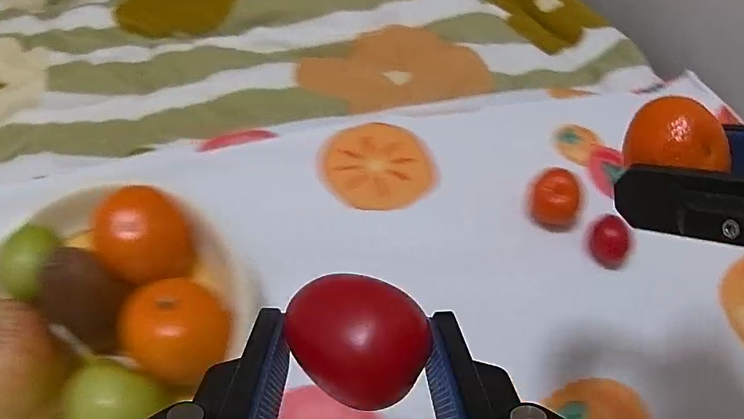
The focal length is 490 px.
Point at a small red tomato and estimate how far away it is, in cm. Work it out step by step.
Pixel: (553, 194)
Endpoints: (555, 168), (555, 229)
Size in pixels = 229 - 168 = 61 px
Real size ~ 4.1 cm
Depth = focal length * real size / size in pixels = 490 * 4.1 / 61 = 32.9 cm
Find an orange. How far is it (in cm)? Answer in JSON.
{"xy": [673, 129], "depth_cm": 12.4}
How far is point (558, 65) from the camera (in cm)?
73.4
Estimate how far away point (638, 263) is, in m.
0.306
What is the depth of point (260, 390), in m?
0.088
